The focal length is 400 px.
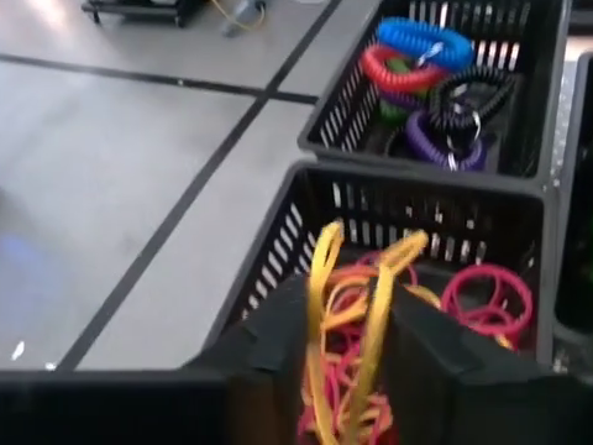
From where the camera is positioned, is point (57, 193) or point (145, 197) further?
point (57, 193)

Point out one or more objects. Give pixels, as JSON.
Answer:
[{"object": "black mesh tray", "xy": [400, 223]}]

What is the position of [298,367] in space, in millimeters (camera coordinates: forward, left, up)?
(79, 0, -29)

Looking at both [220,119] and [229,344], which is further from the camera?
[220,119]

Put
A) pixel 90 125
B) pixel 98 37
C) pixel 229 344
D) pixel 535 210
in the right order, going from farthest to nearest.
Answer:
pixel 98 37
pixel 90 125
pixel 535 210
pixel 229 344

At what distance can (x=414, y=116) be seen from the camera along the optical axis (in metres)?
0.237

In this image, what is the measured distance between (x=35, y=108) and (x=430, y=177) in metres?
2.854

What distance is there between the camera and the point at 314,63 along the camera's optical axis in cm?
201.6

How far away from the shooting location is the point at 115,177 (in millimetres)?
1850

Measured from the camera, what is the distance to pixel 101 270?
5.020ft

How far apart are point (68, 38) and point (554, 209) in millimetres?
3483

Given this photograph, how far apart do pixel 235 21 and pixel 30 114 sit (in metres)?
1.339

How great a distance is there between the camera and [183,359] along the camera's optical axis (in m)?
1.232

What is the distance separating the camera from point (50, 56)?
2.779 metres

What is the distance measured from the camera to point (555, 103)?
0.183 meters

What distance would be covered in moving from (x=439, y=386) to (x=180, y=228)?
1573 mm

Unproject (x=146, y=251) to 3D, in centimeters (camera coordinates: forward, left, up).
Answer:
(153.3, 57.2, -11.1)

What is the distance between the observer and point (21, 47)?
2976mm
